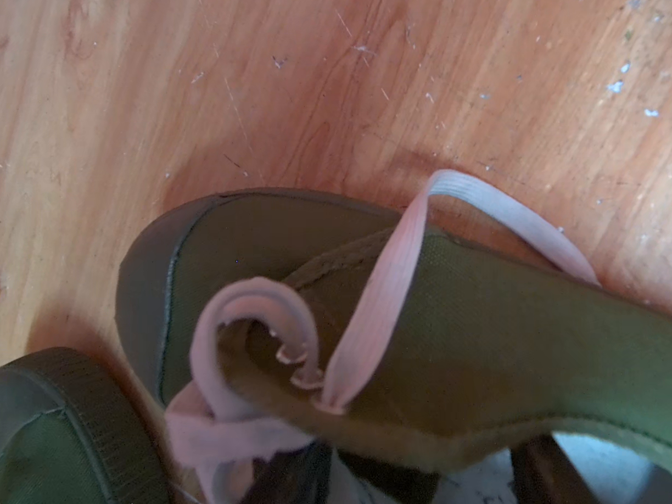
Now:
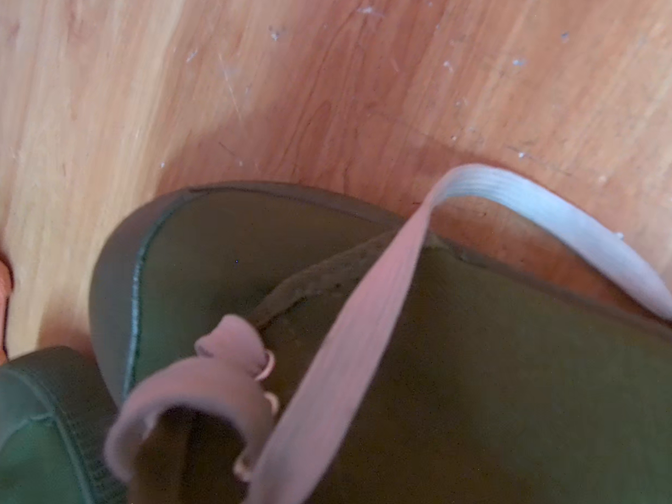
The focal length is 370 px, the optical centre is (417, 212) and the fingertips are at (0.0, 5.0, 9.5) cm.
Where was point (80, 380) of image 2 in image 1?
[87, 376]
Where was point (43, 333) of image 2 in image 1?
[32, 338]
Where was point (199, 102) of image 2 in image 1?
[204, 119]
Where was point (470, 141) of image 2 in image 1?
[448, 157]
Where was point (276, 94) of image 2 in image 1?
[280, 115]
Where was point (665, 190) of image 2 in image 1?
[592, 195]
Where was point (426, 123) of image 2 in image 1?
[411, 142]
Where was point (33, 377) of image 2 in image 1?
[39, 374]
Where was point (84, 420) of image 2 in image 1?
[93, 412]
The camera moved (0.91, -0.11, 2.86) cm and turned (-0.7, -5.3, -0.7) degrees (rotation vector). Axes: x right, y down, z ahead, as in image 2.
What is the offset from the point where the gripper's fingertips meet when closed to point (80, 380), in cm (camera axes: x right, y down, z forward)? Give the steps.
Match in image 1: (87, 376)
Lens distortion: small
Without the rotation = (87, 376) rotated by (0.7, 5.3, 0.7) degrees = (144, 355)
Disparity in x = 144 - 80 = 64 px
Pixels from centre = 144 - 417 = -273 px
Depth = (focal length × move right - pixels from centre × move ahead) / disparity = (370 × 0.91 - (-273) × 2.86) / 64 = (336.7 - (-780.78)) / 64 = 1117.48 / 64 = 17.5 cm
Right of the camera ≈ -16.0 cm
Down from the camera ≈ 7.5 cm
Offset = (right, down, depth) - fingertips = (-16.0, 7.5, 17.5) - (0.0, 5.0, 9.5) = (-16.0, 2.5, 8.0) cm
Between the fingers? no
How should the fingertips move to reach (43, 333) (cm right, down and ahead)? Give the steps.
Match in image 1: (32, 338)
Lens distortion: small
Without the rotation = (32, 338) rotated by (0.7, 5.3, 0.7) degrees = (97, 319)
Disparity in x = 97 - 43 = 54 px
Pixels from centre = 97 - 417 = -320 px
Depth = (focal length × move right - pixels from centre × move ahead) / disparity = (370 × 0.91 - (-320) × 2.86) / 54 = (336.7 - (-915.2)) / 54 = 1251.9 / 54 = 23.2 cm
Right of the camera ≈ -23.6 cm
Down from the camera ≈ 7.1 cm
Offset = (right, down, depth) - fingertips = (-23.6, 7.1, 23.2) - (0.0, 5.0, 9.5) = (-23.6, 2.1, 13.7) cm
Between the fingers? no
